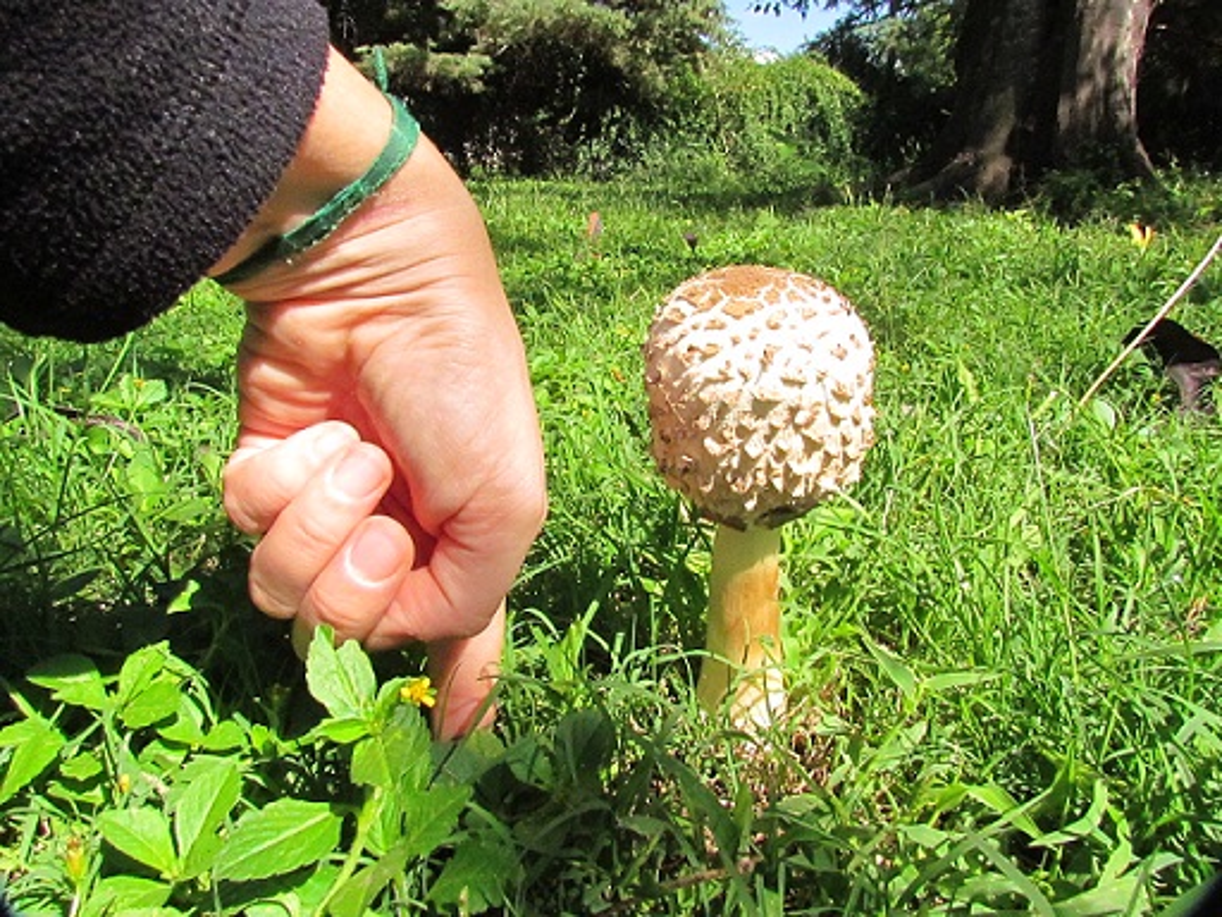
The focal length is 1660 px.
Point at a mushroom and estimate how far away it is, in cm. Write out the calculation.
Position in the image: (755, 447)
Edges: (741, 724), (764, 271)
Size in the image = √((764 - 741)² + (724 - 271)²) = 454 px
Actual size ≈ 7.3 cm
Depth = focal length × actual size / size in the image = 1660 × 7.3 / 454 = 26.7 cm
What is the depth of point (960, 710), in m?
0.27
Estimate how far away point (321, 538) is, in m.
0.24
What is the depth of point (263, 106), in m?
0.22
